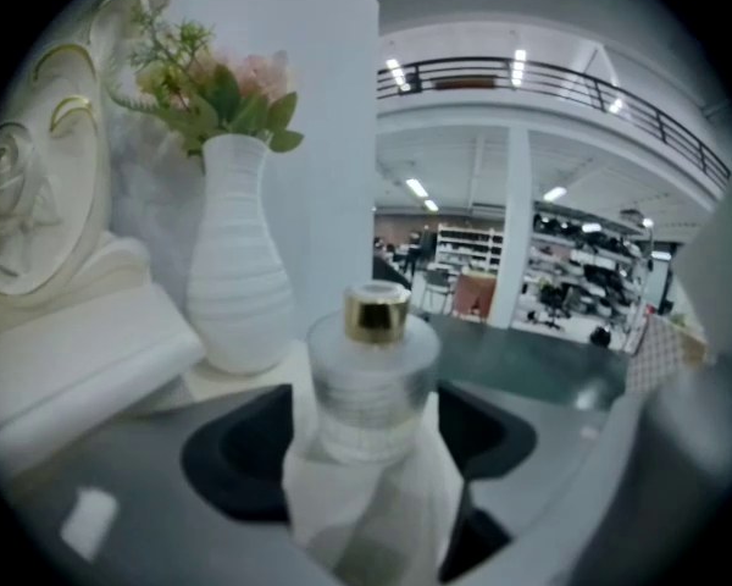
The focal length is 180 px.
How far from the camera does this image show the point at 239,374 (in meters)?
0.138

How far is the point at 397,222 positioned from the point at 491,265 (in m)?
2.510

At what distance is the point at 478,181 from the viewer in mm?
3004

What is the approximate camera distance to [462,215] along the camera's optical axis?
12.727 ft

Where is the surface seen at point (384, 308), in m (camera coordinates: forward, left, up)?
(0.085, -0.009, -0.007)

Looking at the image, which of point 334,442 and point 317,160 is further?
point 317,160

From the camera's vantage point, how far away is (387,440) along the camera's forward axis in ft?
0.242

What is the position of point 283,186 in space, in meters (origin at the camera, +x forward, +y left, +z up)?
(0.225, 0.115, 0.150)

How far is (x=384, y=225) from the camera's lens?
471.5 centimetres

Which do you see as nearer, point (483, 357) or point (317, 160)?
point (317, 160)

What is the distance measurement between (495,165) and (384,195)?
8.449ft

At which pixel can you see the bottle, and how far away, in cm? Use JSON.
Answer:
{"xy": [371, 372], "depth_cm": 6.3}

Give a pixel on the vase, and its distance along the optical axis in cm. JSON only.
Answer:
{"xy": [237, 286], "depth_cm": 12.6}

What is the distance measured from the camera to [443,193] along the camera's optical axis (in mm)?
3902

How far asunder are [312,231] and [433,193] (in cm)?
465.8

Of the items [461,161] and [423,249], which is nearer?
[461,161]

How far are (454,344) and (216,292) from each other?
203.9 cm

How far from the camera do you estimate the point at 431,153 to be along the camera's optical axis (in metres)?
2.448

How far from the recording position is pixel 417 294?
3226 millimetres
